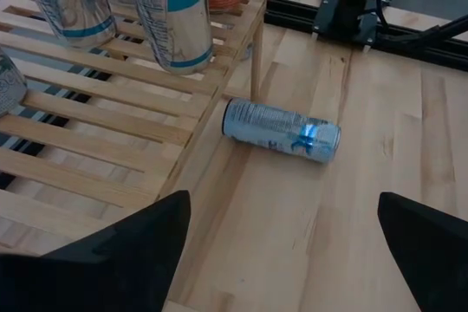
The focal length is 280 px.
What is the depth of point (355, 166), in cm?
40.8
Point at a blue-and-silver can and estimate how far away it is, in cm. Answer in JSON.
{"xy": [174, 20], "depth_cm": 19.6}
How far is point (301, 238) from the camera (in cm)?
34.3
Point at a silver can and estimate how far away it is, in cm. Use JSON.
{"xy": [7, 87], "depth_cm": 19.6}
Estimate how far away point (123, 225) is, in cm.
7.3
